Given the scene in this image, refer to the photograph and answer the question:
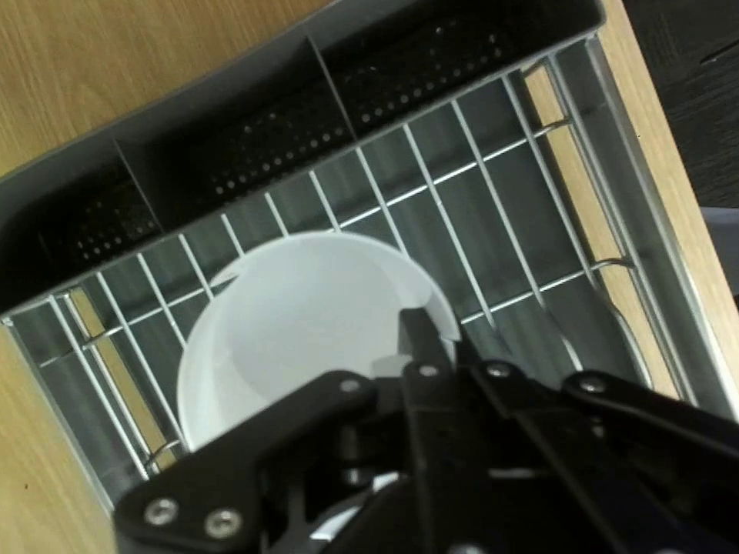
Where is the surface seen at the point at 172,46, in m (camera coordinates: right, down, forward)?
(-0.133, -0.155, 0.372)

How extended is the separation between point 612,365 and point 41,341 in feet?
1.098

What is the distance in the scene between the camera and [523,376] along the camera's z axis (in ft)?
0.425

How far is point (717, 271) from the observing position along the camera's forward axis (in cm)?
39.2

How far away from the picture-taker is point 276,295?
0.638 feet

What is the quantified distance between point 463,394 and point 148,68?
34.6 centimetres

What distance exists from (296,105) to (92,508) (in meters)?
0.349

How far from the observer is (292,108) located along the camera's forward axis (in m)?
0.329

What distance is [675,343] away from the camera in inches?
12.11

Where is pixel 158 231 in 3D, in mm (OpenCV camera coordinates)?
(-130, -28, 340)

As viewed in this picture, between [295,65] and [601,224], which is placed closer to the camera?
[295,65]

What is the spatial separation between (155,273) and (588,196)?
0.895 feet

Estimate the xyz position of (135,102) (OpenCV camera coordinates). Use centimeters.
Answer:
(-16.1, -12.0, 38.0)

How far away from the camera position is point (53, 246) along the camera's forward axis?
0.328 m

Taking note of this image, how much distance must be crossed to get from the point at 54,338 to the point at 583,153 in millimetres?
311

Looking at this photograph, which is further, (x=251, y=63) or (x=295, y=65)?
(x=295, y=65)

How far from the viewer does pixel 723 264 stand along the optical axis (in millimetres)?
786

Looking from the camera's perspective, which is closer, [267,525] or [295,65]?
[267,525]

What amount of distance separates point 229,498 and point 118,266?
30.6 cm

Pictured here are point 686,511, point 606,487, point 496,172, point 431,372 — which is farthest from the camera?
point 496,172

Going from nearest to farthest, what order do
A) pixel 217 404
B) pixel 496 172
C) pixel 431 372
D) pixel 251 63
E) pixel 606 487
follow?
pixel 606 487, pixel 431 372, pixel 217 404, pixel 251 63, pixel 496 172

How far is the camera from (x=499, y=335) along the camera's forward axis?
0.354m

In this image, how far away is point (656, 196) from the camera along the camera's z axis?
0.264 meters
